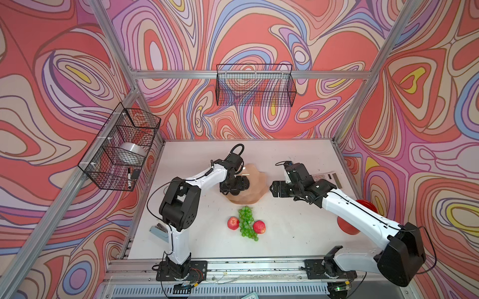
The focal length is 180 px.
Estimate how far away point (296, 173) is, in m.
0.63
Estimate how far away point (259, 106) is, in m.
1.10
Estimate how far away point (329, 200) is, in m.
0.54
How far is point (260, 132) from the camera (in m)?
1.25
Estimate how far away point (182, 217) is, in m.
0.50
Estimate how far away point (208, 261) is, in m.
0.79
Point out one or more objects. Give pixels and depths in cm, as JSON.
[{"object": "green grape bunch", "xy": [246, 217], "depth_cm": 84.5}]
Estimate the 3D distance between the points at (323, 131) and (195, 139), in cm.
88.8
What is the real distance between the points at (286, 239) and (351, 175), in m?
0.61
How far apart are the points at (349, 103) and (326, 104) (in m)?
0.13
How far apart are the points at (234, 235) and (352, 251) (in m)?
0.47
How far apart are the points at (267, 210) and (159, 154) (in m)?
0.79
